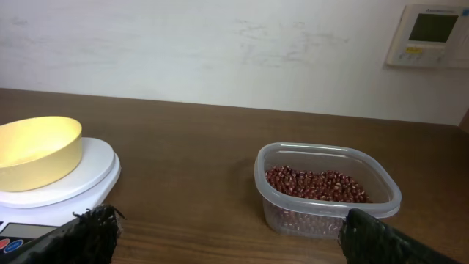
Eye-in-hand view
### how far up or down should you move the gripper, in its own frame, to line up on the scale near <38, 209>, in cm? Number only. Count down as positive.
12.4

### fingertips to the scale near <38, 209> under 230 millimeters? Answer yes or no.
No.

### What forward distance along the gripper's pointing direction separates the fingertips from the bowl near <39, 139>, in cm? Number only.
23.0

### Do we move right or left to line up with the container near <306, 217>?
right

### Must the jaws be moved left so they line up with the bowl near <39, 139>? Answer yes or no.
Yes.

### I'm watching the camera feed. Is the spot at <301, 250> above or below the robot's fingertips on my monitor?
Below.

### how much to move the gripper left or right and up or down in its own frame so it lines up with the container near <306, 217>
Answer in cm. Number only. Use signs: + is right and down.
(8.1, 12.4)

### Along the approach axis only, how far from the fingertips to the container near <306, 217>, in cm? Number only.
12.8

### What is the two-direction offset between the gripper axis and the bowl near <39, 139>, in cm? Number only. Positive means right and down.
(-27.9, 8.0)

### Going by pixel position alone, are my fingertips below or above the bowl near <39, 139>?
Below.

